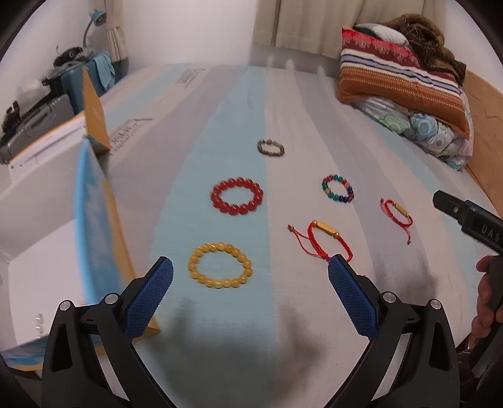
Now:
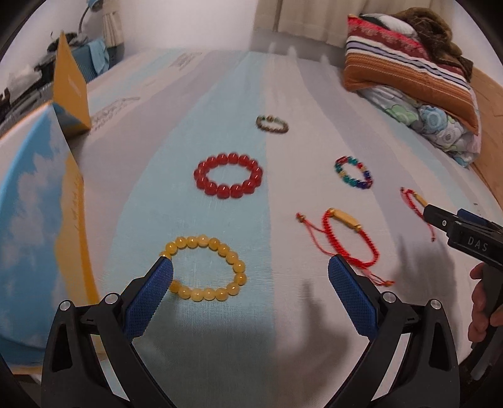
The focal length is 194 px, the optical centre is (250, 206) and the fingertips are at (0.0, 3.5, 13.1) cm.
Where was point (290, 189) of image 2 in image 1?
[284, 205]
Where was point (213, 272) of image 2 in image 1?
[229, 268]
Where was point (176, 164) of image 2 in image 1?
[195, 187]
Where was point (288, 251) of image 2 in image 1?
[282, 252]
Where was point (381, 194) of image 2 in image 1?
[361, 206]
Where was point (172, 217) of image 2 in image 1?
[197, 230]
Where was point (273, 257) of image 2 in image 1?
[271, 257]
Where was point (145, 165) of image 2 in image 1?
[169, 187]
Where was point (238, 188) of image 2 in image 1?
[244, 206]
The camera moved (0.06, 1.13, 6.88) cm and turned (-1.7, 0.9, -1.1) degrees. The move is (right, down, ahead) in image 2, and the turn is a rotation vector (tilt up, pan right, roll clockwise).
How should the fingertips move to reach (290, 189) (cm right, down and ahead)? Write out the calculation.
Same point in image 1: (284, 205)
Lens distortion: too large to triangulate
Depth ≈ 21.3 cm
Right of the camera = (x - centre x) * depth / focal length = (290 - 250) * 21.3 / 194 = 4.4 cm
Down from the camera = (y - centre y) * depth / focal length = (189 - 206) * 21.3 / 194 = -1.9 cm
Offset = (right, down, depth) - fingertips = (4.4, -1.9, 21.3) - (0.0, 3.5, 13.1) = (4.4, -5.4, 8.2) cm
Between the fingers? no
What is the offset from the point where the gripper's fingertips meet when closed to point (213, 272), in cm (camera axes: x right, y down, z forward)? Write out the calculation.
Same point in image 1: (229, 268)
Lens distortion: small
With the camera's turn undone = (229, 268) rotated by (1.7, -0.9, 1.1) degrees = (225, 261)
Parallax in x = 225 - 213 = 12 px
Pixels from centre = 225 - 250 = -25 px
Depth = (focal length * move right - pixels from centre * move ahead) / parallax = (194 * 0.06 - (-25) * 6.88) / 12 = (11.64 - (-172)) / 12 = 183.64 / 12 = 15.3 cm
Right of the camera ≈ -3.0 cm
Down from the camera ≈ 5.5 cm
Offset = (right, down, depth) - fingertips = (-3.0, 5.5, 15.3) - (0.0, 3.5, 13.1) = (-3.0, 2.0, 2.2) cm
Between the fingers? no
